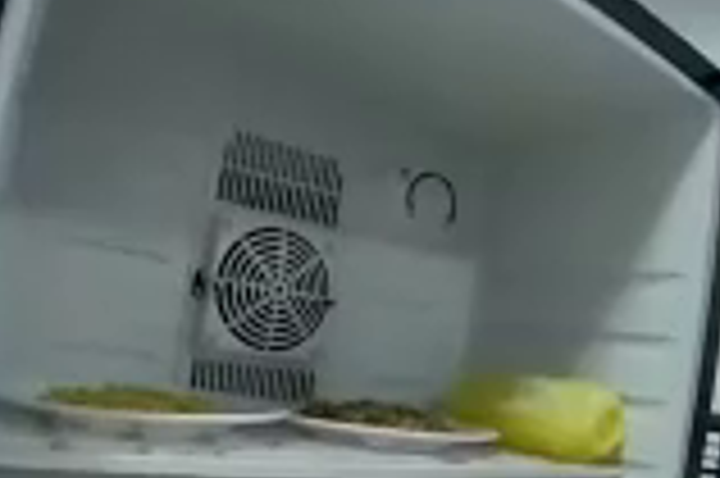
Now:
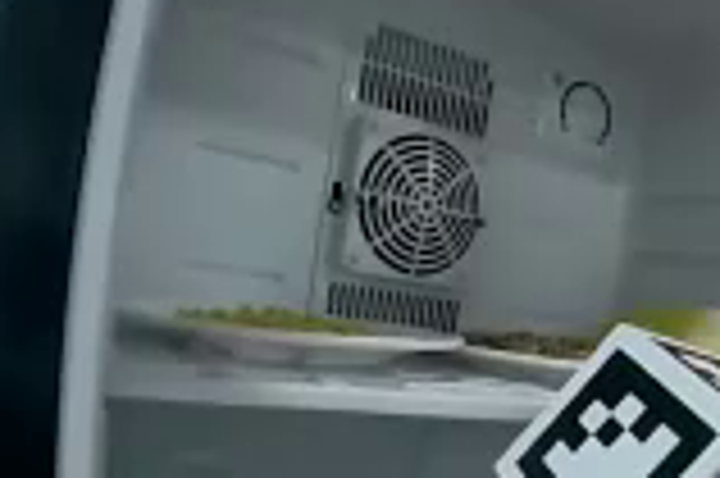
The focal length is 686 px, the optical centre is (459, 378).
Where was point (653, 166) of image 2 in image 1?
[495, 245]
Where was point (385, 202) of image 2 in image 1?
[240, 288]
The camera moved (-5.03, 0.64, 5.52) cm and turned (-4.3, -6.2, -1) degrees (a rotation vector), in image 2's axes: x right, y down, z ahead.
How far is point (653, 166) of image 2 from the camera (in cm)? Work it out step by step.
Match in image 1: (495, 245)
Lens distortion: too large to triangulate
Estimated depth ≈ 46.0 cm
